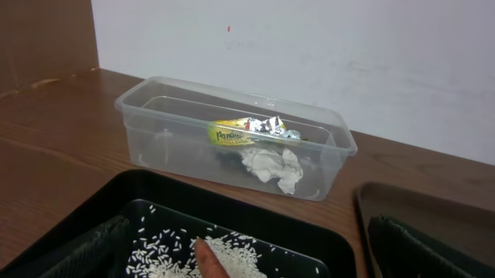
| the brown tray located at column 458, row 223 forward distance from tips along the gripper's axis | 21.1cm |
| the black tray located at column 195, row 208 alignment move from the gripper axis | Left: 6.4cm; down: 13.2cm |
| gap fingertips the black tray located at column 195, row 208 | 21.7cm |
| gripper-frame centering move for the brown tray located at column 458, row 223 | Right: 31.4cm; down: 20.6cm |
